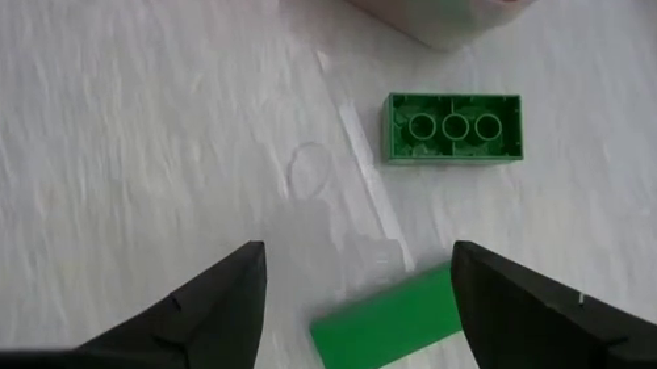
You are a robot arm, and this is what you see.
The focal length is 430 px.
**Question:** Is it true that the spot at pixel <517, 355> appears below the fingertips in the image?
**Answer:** Yes.

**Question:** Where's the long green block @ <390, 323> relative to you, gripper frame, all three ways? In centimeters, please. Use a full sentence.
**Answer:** For the tool tip to get to the long green block @ <390, 323>, move it 2.5 cm right, 7.4 cm down and 7.1 cm forward.

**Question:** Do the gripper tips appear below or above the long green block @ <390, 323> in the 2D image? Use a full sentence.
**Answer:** In the 2D image, the gripper tips are above the long green block @ <390, 323>.

